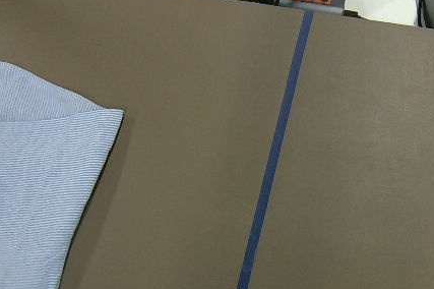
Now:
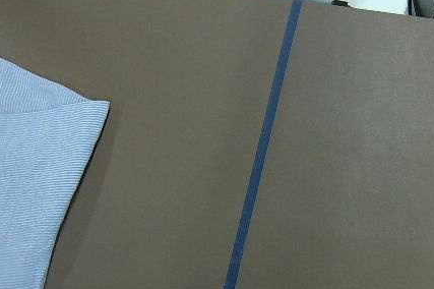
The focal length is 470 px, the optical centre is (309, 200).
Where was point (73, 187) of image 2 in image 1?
[87, 194]
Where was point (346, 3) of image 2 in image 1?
[356, 13]
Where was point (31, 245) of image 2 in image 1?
[45, 252]
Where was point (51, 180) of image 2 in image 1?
[66, 187]
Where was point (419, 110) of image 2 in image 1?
[429, 121]
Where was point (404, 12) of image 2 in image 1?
[413, 23]
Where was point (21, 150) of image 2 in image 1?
[36, 157]
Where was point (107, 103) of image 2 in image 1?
[121, 111]
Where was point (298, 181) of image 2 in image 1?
[309, 190]
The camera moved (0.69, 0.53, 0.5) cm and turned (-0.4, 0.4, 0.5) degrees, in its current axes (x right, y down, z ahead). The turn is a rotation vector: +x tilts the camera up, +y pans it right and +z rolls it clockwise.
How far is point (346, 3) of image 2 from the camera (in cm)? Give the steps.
In image 1: (356, 13)
Lens distortion: small
Without the rotation = (356, 13) rotated by (0.4, -0.4, -0.5) degrees = (351, 9)
Disparity in y = 9 - 3 = 6 px, too small to triangulate
Depth by eye ~ 60.3 cm
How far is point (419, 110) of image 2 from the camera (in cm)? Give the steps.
In image 1: (429, 121)
Lens distortion: small
Without the rotation = (429, 121) rotated by (0.4, -0.4, -0.5) degrees = (425, 117)
Disparity in y = 117 - 110 = 7 px, too small to triangulate
Depth by eye ~ 46.9 cm
